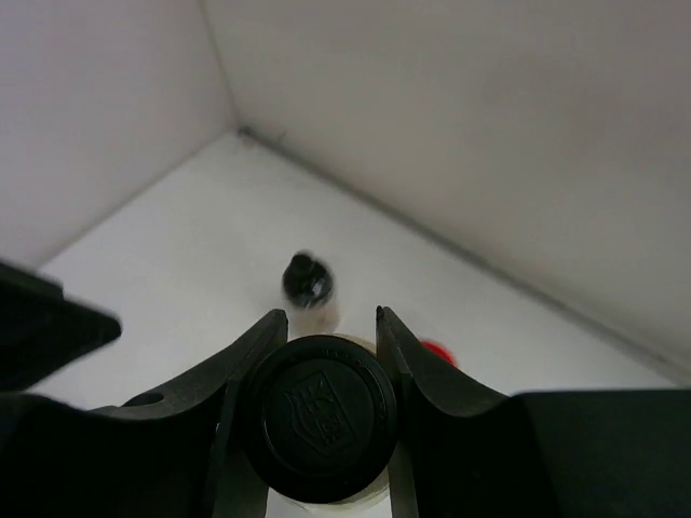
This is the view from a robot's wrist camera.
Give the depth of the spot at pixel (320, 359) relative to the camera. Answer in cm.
9.1 cm
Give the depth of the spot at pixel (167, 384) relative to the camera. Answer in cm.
8.5 cm
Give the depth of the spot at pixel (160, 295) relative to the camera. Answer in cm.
59.2 cm
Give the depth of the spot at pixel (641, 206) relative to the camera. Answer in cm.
42.5 cm
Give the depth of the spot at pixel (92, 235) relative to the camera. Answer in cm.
65.5 cm
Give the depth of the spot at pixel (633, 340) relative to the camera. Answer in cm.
54.9 cm
